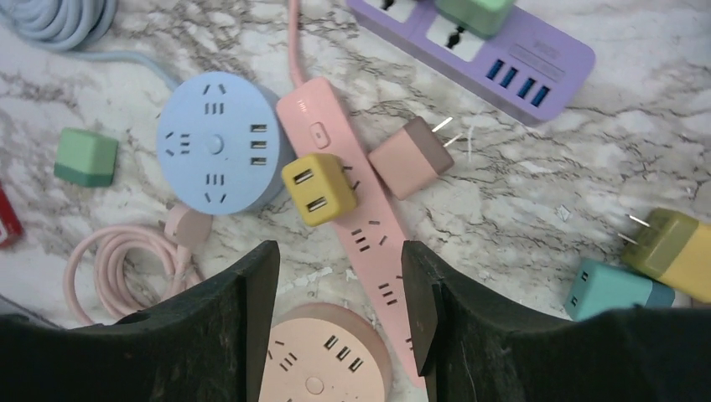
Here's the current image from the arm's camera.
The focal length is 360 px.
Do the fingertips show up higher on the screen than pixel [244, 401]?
yes
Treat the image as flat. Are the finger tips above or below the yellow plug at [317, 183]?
below
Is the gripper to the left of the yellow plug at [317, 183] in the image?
no
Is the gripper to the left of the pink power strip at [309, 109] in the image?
no
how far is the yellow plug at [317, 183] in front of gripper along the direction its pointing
around 6.1 centimetres
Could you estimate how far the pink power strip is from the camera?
around 25.4 centimetres
